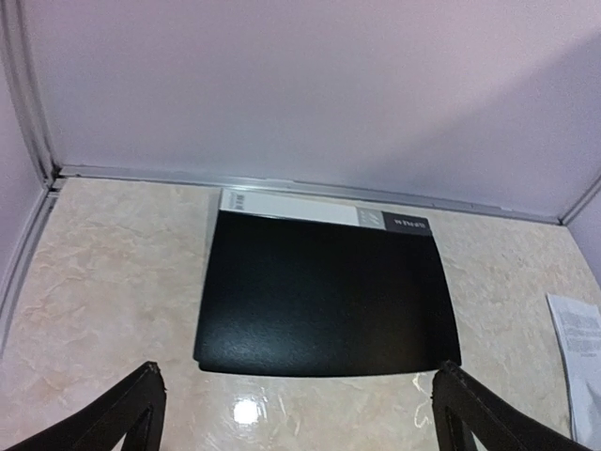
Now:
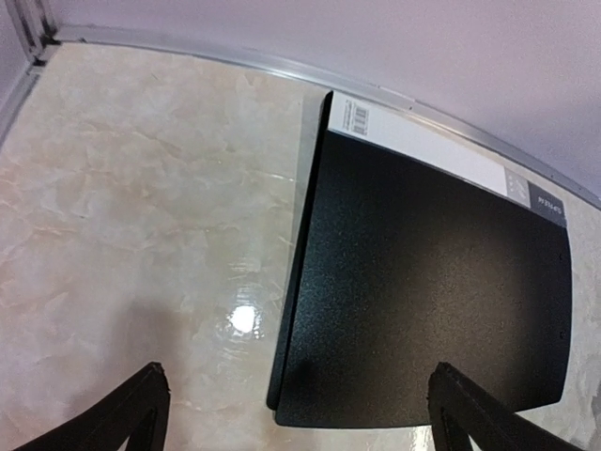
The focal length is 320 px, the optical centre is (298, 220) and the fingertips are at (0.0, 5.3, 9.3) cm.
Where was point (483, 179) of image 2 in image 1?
[335, 219]
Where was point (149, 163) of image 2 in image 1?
[126, 240]
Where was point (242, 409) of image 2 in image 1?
[179, 360]
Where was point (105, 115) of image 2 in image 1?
[99, 218]
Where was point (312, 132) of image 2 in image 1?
[214, 214]
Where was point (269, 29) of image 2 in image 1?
[186, 158]
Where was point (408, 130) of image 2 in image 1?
[273, 201]
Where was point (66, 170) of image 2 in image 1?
[81, 247]
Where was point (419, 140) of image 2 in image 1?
[281, 205]
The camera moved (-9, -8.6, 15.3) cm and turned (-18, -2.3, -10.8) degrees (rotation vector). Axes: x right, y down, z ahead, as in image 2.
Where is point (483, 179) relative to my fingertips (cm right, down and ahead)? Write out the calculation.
In image 1: (335, 219)
Lens distortion: too large to triangulate
Depth ≈ 25.6 cm
Right of the camera ≈ 16.8 cm
Down from the camera ≈ -3.7 cm
Offset = (right, down, depth) - fingertips = (16.8, -3.7, 25.6) - (0.0, 5.3, 9.3) = (16.8, -9.0, 16.3) cm
Between the fingers? no
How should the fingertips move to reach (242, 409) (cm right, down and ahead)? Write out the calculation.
In image 1: (179, 360)
Lens distortion: noticeable, but triangulation still works here
With the camera's turn undone = (179, 360) rotated by (18, 2.3, 10.8) degrees = (188, 230)
Shift in y = 230 - 409 = -179 px
Pixels from centre = 230 - 220 = 10 px
Depth = (focal length × move down - pixels from centre × move ahead) / shift = (320 × (-8.6) - 10 × 15.3) / (-179) = (-2752 - 153) / (-179) = -2905 / (-179) = 16.2 cm
Right of the camera ≈ -3.2 cm
Down from the camera ≈ 11.0 cm
Offset = (right, down, depth) - fingertips = (-3.2, 11.0, 16.2) - (0.0, 5.3, 9.3) = (-3.2, 5.7, 6.9) cm
Between the fingers? no
